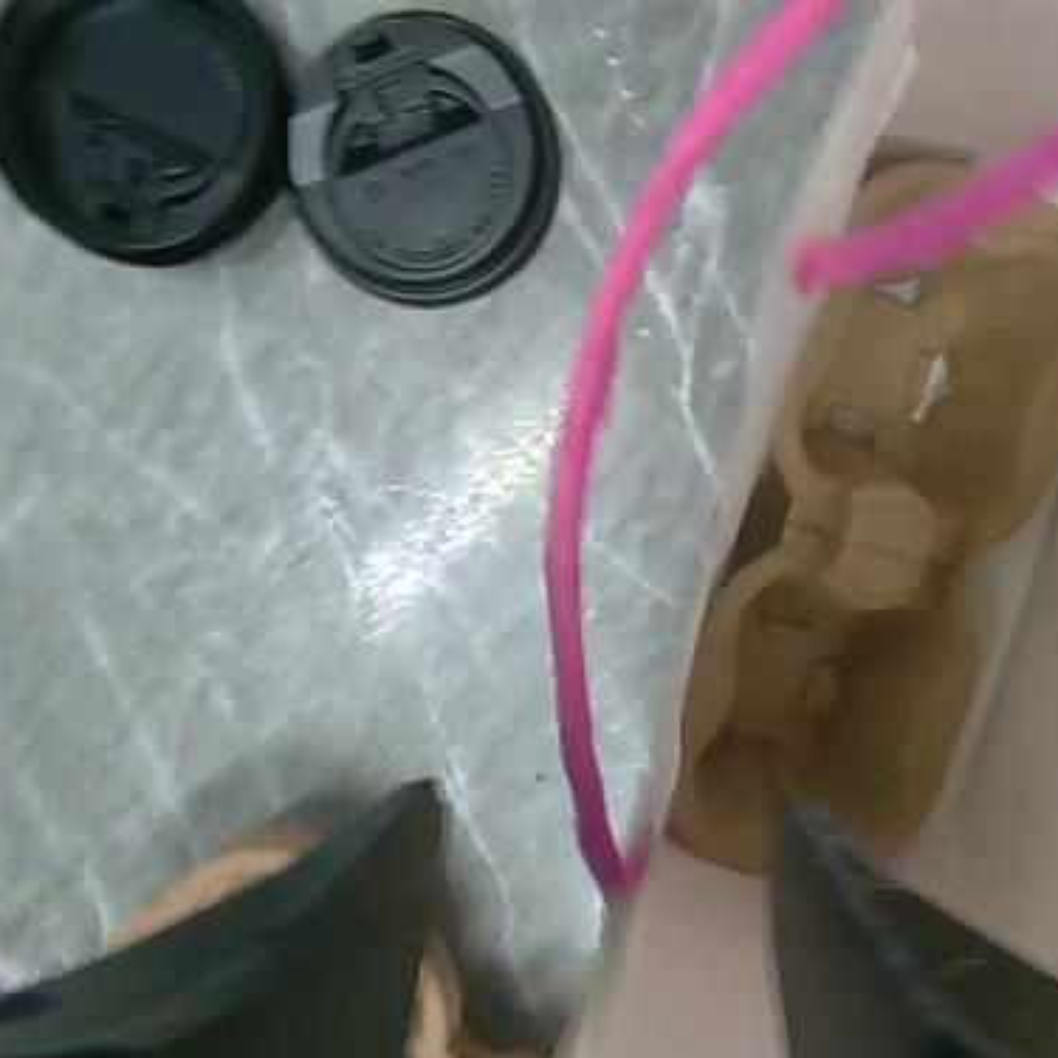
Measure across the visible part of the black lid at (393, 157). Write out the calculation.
Physical size ≈ 8.4 cm
Opposite edges: (292, 157), (557, 157)
Apparent size = 557 - 292 = 265 px
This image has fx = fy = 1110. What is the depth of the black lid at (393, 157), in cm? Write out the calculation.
Depth = focal length × physical size / apparent size = 1110 × 8.4 / 265 = 35.2 cm
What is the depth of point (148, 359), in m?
0.382
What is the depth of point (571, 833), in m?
0.411
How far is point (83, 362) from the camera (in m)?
0.383
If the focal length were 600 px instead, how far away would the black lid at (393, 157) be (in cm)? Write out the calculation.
Depth = focal length × physical size / apparent size = 600 × 8.4 / 265 = 19.0 cm
